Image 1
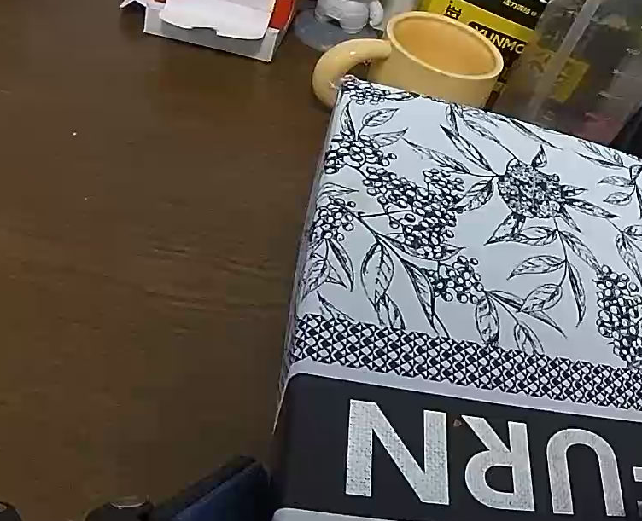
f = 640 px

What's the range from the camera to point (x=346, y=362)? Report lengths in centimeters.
14 cm

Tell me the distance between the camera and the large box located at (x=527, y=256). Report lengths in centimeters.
17 cm

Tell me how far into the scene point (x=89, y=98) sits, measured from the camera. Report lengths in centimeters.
44 cm

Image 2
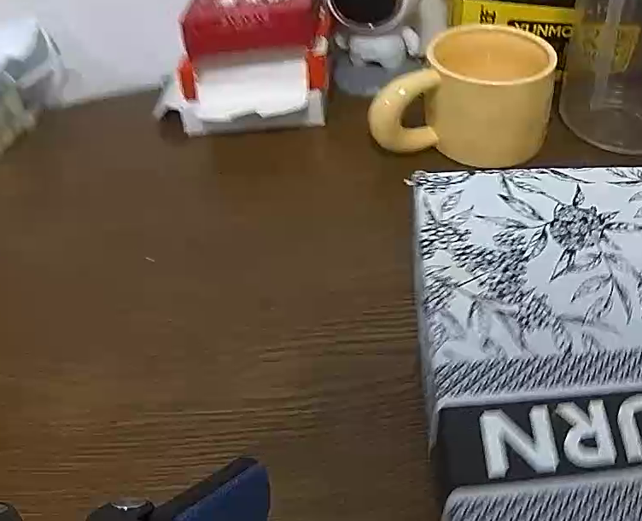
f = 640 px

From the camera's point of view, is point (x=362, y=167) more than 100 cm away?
no

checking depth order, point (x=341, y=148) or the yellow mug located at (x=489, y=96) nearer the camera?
the yellow mug located at (x=489, y=96)

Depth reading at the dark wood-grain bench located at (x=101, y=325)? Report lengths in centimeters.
39 cm

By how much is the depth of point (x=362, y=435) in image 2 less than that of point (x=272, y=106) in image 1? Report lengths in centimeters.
16 cm

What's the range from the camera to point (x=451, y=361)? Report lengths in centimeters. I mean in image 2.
22 cm

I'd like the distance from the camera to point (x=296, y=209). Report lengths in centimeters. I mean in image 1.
41 cm

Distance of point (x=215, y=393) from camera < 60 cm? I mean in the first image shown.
yes

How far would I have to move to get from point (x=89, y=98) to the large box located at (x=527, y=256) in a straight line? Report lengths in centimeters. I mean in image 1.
37 cm

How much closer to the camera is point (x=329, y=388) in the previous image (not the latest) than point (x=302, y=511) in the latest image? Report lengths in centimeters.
15 cm

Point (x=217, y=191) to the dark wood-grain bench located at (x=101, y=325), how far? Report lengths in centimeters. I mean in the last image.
13 cm

